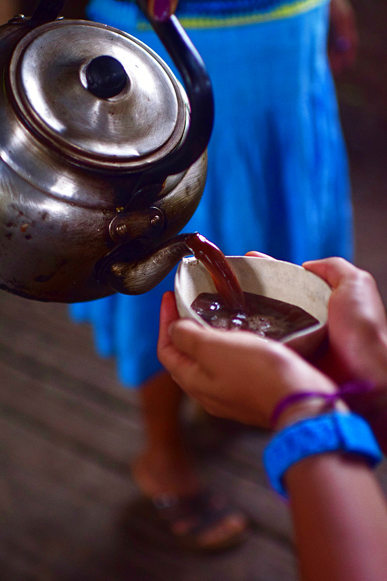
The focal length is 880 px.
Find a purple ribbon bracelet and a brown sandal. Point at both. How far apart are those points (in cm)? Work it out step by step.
Purple ribbon bracelet: at (321, 395), depth: about 54.7 cm
Brown sandal: at (199, 520), depth: about 134.5 cm
Offset in the image plane: about 29.4 cm
Depth offset = 134.5 - 54.7 = 79.8 cm
Distance = sqrt(offset in the image plane^2 + depth offset^2) = sqrt(29.4^2 + 79.8^2) = 85.0 cm
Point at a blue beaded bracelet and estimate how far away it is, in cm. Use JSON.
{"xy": [319, 443], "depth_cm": 53.0}
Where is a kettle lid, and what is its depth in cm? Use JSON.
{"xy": [97, 94], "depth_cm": 56.9}
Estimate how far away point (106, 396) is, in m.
1.61
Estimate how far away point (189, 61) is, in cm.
53.8
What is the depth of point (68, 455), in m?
1.46
